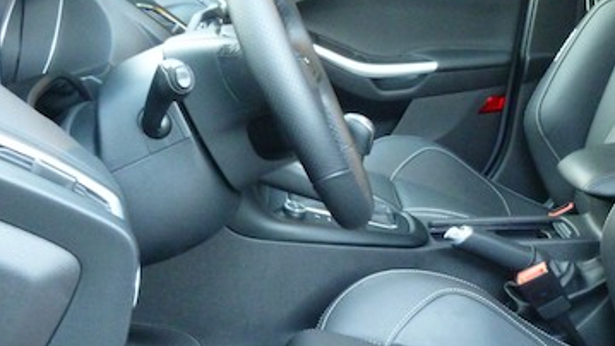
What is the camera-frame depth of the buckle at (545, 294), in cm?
131.3
